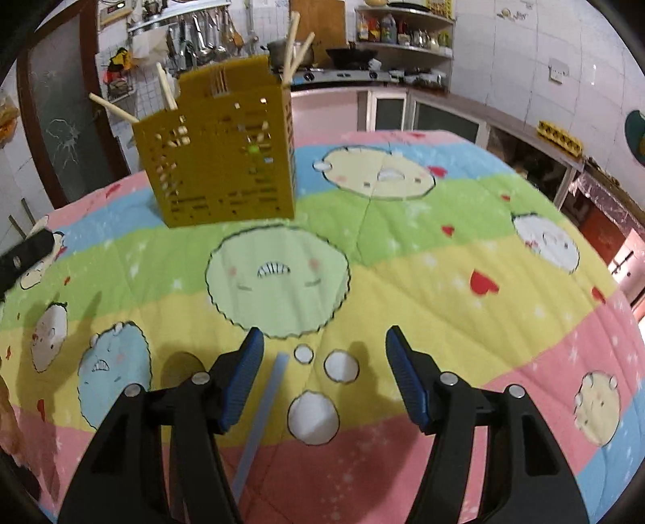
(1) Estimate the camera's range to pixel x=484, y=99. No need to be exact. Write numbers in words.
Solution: one hundred twenty centimetres
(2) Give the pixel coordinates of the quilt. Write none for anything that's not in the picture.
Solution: x=403, y=282
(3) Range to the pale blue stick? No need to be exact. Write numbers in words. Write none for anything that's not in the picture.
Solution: twelve centimetres
